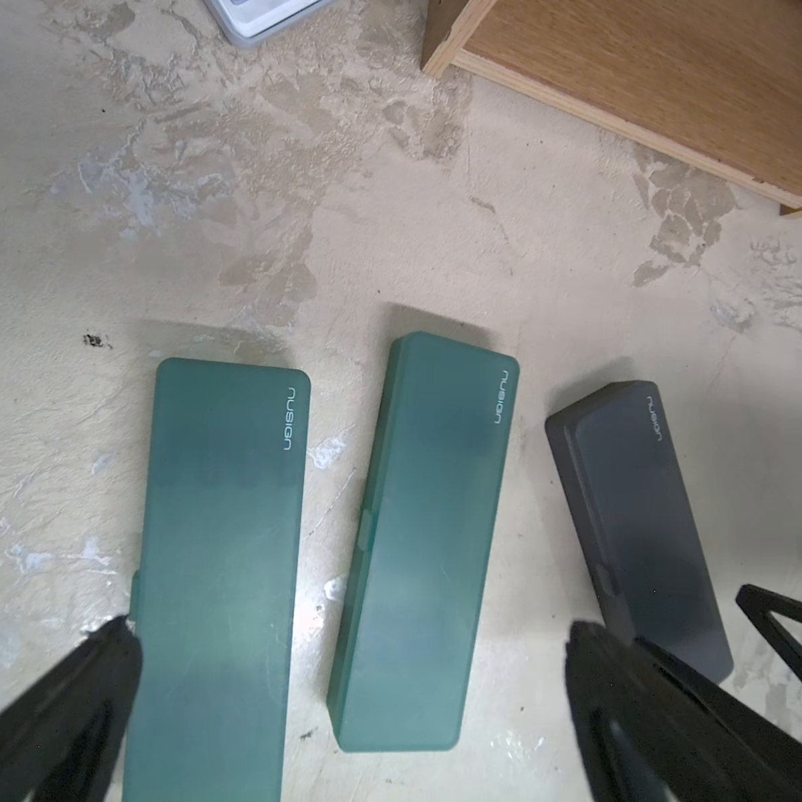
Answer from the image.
Is the black case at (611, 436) found on the right side of the jaws from the camera's view? Write 1 for yes and 0 for no. 1
Along the line the hand is pointing, how far ahead of the fingertips does the black case lie? Write numbers in words. sixteen centimetres
